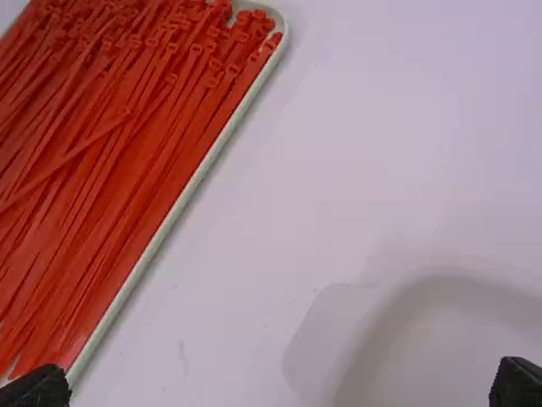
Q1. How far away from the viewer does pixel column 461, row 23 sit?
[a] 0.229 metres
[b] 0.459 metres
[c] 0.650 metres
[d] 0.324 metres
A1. [d]

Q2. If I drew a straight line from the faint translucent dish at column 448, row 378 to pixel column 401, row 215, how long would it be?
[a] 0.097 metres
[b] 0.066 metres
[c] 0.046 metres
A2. [a]

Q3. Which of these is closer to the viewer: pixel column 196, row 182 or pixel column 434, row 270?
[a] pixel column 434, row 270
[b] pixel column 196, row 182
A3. [a]

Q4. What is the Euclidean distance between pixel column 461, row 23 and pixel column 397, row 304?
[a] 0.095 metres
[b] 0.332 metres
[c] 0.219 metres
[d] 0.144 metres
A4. [c]

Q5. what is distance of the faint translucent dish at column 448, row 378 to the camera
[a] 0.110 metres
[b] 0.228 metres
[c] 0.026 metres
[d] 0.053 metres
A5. [b]

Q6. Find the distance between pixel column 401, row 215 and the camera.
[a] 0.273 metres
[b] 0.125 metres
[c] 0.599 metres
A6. [a]

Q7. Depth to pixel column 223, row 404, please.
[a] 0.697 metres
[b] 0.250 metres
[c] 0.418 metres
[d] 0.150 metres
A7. [b]

